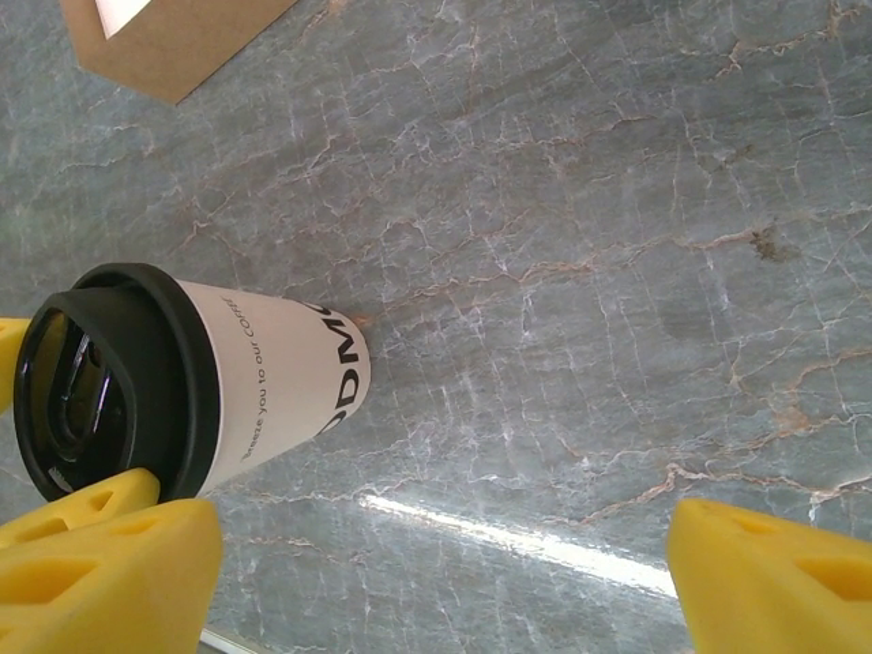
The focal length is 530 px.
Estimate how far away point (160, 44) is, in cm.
27.9
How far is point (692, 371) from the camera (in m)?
0.207
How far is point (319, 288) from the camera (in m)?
0.283
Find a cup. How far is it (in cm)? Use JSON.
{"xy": [188, 382], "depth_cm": 15.6}
